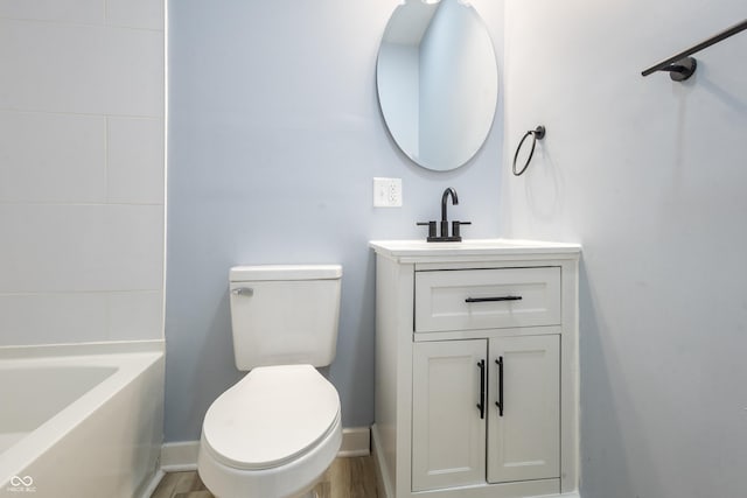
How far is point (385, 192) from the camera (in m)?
1.371
